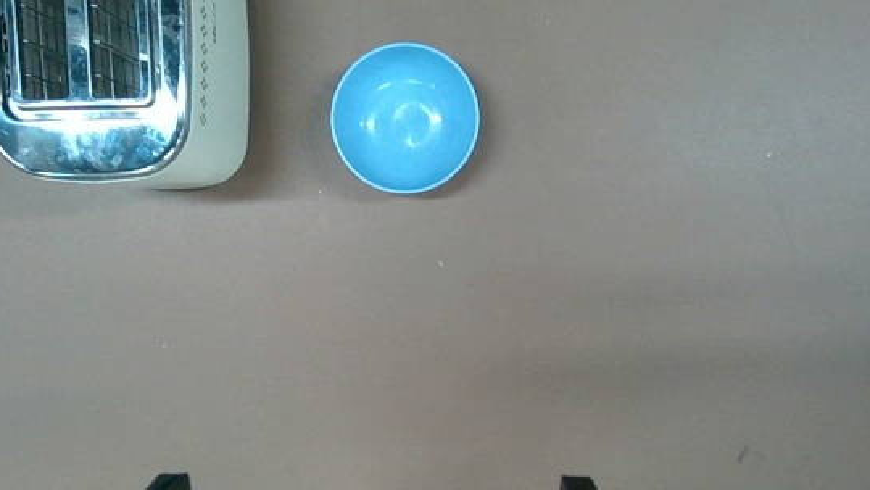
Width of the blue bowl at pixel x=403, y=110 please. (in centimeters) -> Around 13.8 cm
